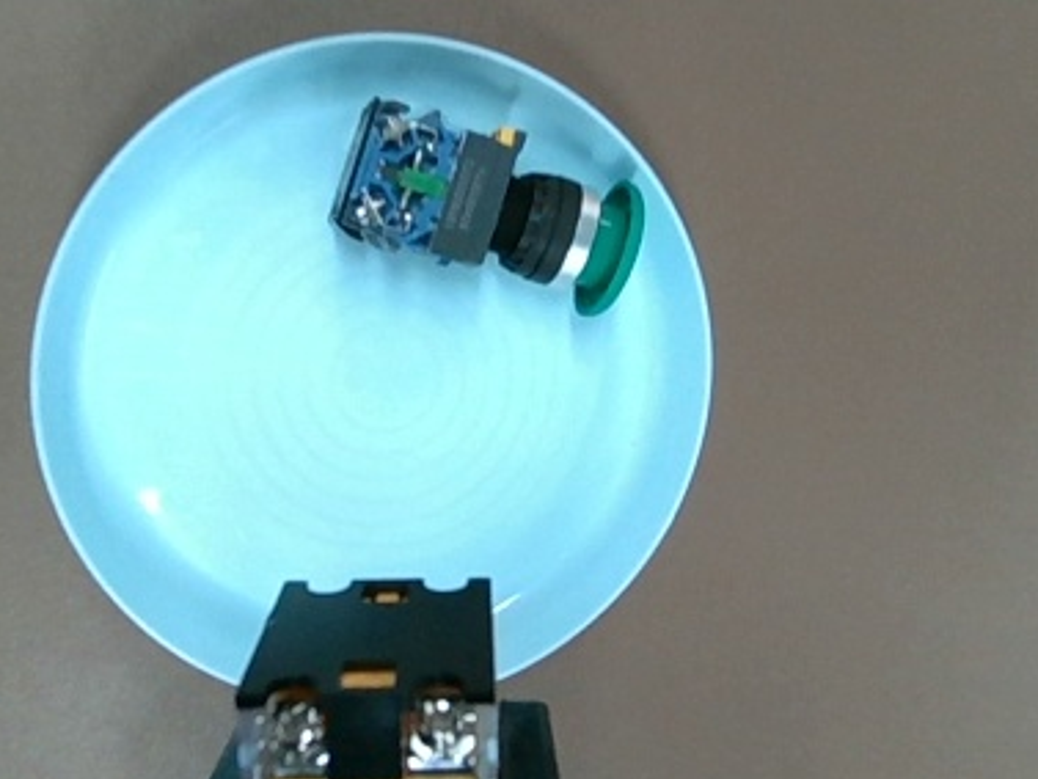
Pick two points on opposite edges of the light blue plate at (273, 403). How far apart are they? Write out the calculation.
Physical size ≈ 18.2 cm
Edges: (33, 361), (708, 348)
Apparent size = √((708 − 33)² + (361 − 348)²) = 675 px
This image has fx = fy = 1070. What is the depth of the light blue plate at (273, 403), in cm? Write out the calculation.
Depth = focal length × physical size ÷ apparent size = 1070 × 18.2 ÷ 675 = 28.9 cm
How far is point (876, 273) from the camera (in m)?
0.335
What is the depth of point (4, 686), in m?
0.294
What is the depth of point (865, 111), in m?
0.324
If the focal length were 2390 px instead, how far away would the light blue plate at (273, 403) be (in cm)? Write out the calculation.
Depth = focal length × physical size ÷ apparent size = 2390 × 18.2 ÷ 675 = 64.4 cm
